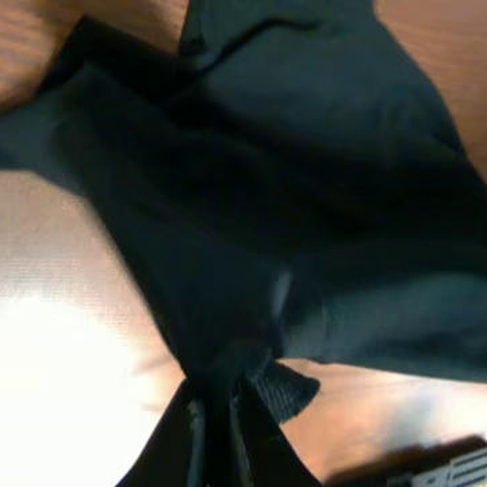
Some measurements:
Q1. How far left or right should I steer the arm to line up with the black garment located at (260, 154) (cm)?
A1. Right: 3.7 cm

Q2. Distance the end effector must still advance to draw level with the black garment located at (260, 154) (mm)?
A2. 301 mm

